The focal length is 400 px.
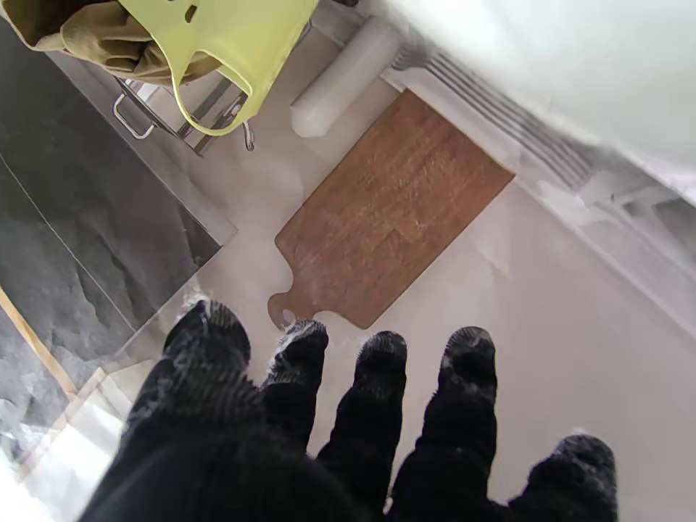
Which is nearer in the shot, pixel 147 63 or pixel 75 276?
pixel 147 63

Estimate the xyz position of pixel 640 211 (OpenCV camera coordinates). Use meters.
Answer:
(0.284, -0.048, 0.396)

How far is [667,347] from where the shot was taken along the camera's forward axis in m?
0.402

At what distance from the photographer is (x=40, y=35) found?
297 millimetres

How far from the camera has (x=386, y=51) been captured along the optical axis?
0.470 m

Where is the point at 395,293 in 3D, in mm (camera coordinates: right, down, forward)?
(54, 39, 460)

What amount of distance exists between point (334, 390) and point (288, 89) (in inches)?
14.74

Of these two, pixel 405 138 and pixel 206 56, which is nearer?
pixel 206 56

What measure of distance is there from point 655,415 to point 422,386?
232 mm

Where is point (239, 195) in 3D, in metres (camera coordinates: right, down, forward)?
(-0.140, -0.083, 0.508)

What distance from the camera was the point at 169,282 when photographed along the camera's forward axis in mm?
521

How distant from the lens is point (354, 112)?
0.479 metres

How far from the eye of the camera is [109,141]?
0.561 meters

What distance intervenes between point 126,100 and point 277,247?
32.2 cm

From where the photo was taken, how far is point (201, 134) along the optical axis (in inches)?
20.72

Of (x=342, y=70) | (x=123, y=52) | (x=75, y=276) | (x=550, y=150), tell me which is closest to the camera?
(x=123, y=52)

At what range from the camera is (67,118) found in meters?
0.583

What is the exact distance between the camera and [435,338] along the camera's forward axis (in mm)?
450

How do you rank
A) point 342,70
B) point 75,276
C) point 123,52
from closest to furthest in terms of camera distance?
point 123,52
point 342,70
point 75,276

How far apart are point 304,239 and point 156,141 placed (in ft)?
0.847

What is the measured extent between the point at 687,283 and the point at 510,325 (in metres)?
0.167

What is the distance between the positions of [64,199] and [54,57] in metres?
0.226

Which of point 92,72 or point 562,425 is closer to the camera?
point 562,425
